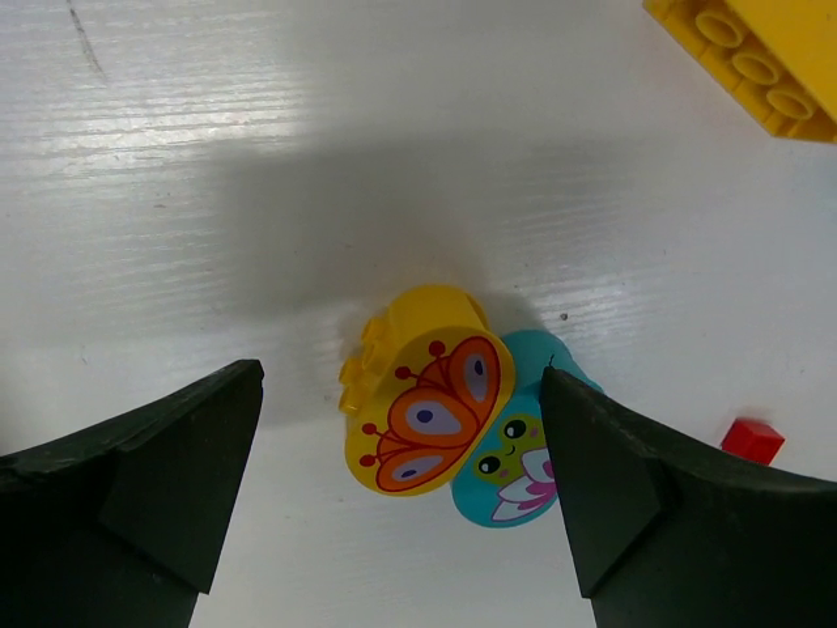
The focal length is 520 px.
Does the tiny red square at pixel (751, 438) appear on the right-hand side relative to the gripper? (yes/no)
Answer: yes
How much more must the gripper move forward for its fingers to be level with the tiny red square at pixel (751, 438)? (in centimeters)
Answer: About 1.2 centimeters along the axis.
